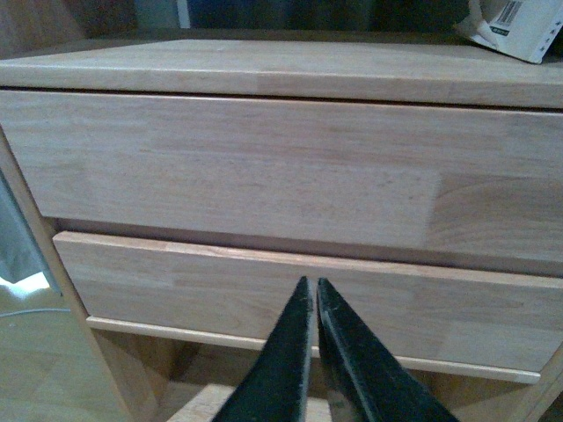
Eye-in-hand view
The actual distance between the spot at (185, 385) and the spot at (413, 280) is close to 611 mm.
The actual distance between the spot at (103, 286) and the spot at (512, 390) is close to 531 mm.
The actual distance between the spot at (123, 297) and the spot at (215, 281) is close to 129 mm.
The distance between the lens and the spot at (413, 280) is 341 mm.
Measured from the camera, the spot at (512, 390) is 450 mm away.
